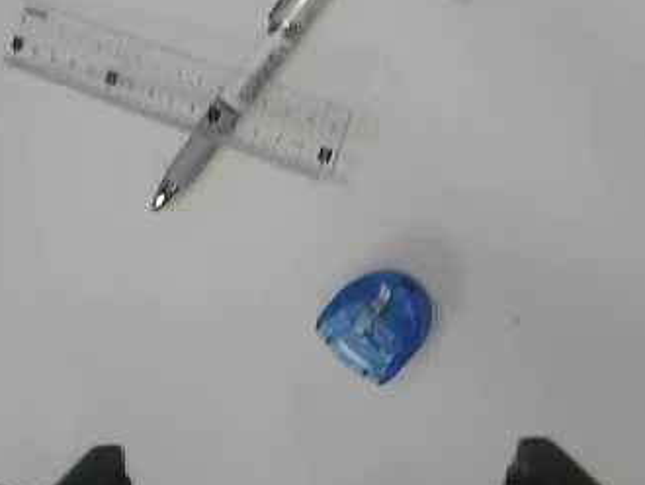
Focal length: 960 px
Compared to 90 mm, is the sharpener wider? No.
What's the distance to the ruler from the camera position, in millimeters? Number only. 385
